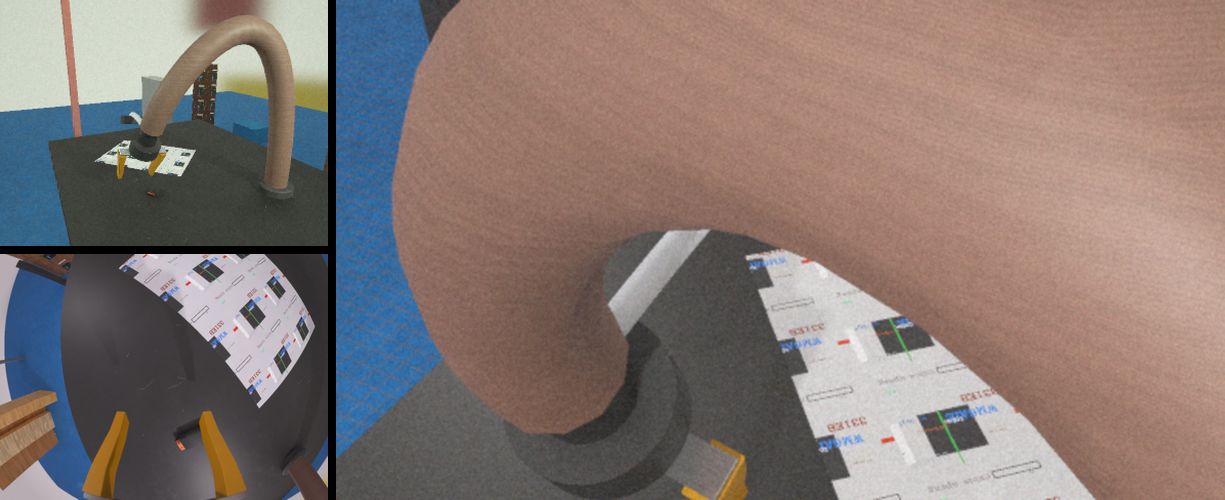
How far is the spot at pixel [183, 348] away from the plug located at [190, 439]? 12.4 cm
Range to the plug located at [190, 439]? 16.1 cm
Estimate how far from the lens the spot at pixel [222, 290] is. 12.6 cm
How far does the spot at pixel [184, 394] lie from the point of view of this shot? 16.0 cm
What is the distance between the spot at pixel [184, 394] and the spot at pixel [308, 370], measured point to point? 23.9 cm
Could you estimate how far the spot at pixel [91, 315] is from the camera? 15.4 cm
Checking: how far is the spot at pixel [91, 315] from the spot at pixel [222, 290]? 18.6 cm
